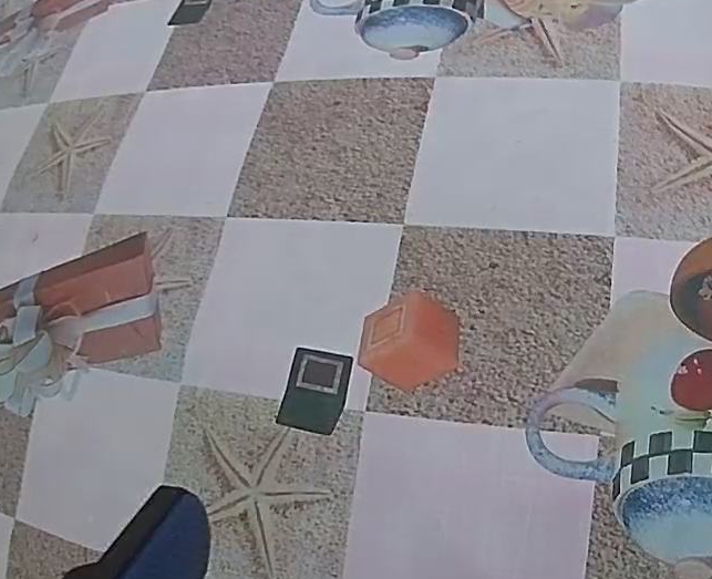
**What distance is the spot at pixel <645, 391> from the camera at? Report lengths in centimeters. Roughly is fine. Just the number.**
17

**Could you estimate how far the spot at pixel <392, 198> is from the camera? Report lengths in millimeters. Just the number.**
222

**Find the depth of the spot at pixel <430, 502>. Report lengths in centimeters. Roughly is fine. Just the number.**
18

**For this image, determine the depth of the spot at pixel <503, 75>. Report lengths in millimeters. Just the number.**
229

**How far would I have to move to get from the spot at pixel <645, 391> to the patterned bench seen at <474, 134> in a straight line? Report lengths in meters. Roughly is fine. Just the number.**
0.10

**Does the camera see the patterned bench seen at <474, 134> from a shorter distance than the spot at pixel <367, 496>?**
No.

